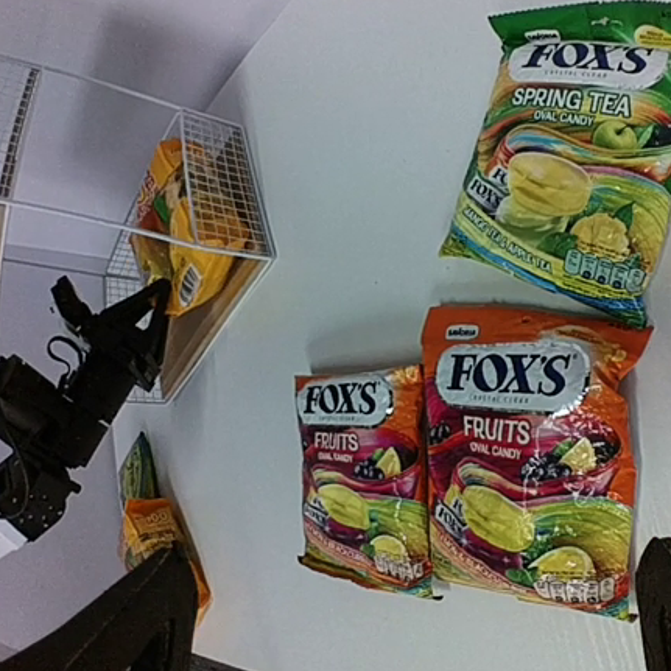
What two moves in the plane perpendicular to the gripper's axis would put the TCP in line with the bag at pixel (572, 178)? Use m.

right 0.081 metres / up 0.034 metres

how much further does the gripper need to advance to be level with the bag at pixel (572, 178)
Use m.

0.198 metres

